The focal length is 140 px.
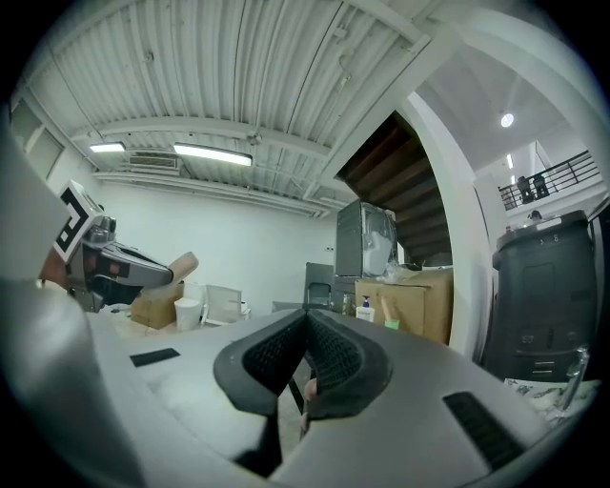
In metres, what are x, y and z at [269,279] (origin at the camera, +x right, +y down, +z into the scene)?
(-0.743, 0.783, 2.757)

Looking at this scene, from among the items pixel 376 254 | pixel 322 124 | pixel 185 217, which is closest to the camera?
pixel 376 254

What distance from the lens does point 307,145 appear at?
1.710 meters

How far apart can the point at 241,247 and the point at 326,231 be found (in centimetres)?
193.6

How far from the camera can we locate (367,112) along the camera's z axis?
1078 millimetres

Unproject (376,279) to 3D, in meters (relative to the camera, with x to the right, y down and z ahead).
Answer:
(0.454, 0.254, 0.859)

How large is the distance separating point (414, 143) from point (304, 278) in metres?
2.878

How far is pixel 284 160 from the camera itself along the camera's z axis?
217.2 centimetres

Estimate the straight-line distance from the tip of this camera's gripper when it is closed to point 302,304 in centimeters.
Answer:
135.7

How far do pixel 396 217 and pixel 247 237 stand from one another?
2765mm

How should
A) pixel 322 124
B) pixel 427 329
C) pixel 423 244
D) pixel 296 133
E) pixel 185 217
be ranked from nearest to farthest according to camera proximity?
pixel 427 329, pixel 322 124, pixel 296 133, pixel 423 244, pixel 185 217

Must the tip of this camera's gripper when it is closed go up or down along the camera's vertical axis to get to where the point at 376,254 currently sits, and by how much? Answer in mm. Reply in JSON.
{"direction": "down", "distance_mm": 90}

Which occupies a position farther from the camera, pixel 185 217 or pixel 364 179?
pixel 185 217

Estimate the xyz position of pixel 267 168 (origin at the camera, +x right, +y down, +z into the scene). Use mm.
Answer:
(-614, -1130, 2076)

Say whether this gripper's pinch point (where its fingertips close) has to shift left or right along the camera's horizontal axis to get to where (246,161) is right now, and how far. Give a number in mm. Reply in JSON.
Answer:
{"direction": "left", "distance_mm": 817}

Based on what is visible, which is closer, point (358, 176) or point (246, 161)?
point (246, 161)

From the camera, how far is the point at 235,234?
2.740 m

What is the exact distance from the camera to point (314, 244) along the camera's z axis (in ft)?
10.633

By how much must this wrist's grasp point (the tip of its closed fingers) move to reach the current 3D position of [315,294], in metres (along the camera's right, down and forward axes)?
(0.196, 1.058, 2.707)

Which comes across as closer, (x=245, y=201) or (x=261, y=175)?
(x=261, y=175)

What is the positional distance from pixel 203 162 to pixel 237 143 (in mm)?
986

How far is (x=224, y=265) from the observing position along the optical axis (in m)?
2.552

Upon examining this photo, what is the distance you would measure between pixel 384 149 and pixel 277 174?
1.843 metres

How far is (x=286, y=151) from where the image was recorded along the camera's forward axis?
1.980 metres

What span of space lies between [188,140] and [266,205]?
6.117ft

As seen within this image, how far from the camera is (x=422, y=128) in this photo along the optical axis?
0.706 meters

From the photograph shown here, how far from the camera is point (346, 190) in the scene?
2381 millimetres
